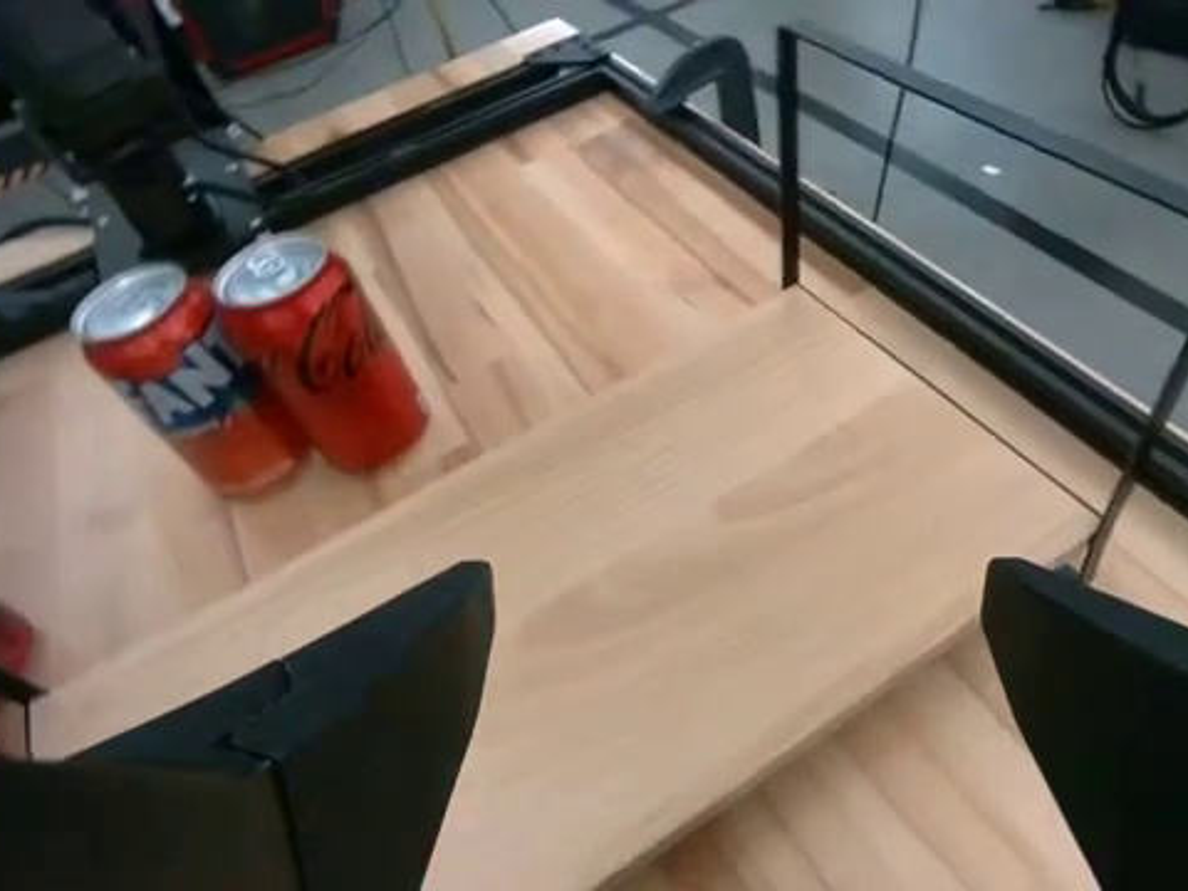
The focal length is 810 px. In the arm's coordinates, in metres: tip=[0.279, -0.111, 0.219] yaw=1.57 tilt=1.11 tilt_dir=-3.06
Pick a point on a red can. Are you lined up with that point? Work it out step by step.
Red can: at (300, 322)
Spot straight below the gripper: below the image
Gap right in the image: about -0.206 m
Gap up in the image: about 0.237 m
Image right, in the arm's axes = (cos(yaw), sin(yaw)) = (cos(1.57), sin(1.57)) = (0.001, 1.000)
Image up, in the arm's axes = (-sin(yaw), cos(yaw)) = (-1.000, 0.001)
Move = gap right * image right + gap up * image up = -0.206 * (0.001, 1.000) + 0.237 * (-1.000, 0.001) = (-0.237, -0.206) m
Goal = tip + move = (0.279, -0.111) + (-0.237, -0.206) = (0.042, -0.317) m
Distance to move = sqrt((-0.237)^2 + (-0.206)^2) = 0.314 m
Lined up (within 0.02 m)? 0.314 >= 0.02, so no
